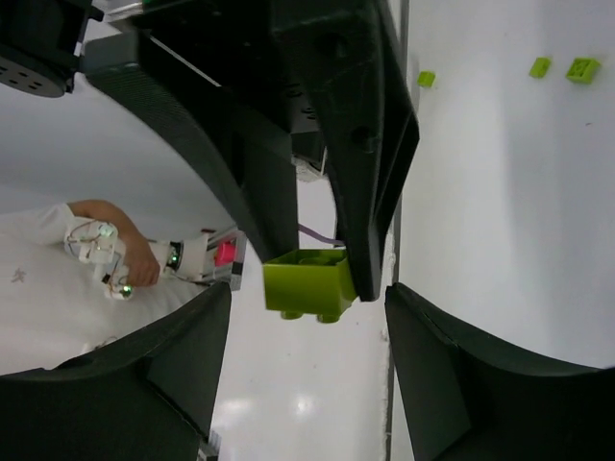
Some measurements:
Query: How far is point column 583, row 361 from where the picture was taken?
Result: 26.4 centimetres.
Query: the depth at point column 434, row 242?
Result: Depth: 40.6 centimetres.
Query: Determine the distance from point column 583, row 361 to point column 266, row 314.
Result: Looks like 54.8 centimetres.
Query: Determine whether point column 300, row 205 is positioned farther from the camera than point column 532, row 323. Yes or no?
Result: Yes.
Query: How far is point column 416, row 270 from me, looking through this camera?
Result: Estimated at 42.2 centimetres.
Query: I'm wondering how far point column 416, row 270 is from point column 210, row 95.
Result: ~34.3 centimetres
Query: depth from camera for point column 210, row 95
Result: The camera is 12.5 centimetres from point column 210, row 95.
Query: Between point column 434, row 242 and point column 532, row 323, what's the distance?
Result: Roughly 13.2 centimetres in a straight line.
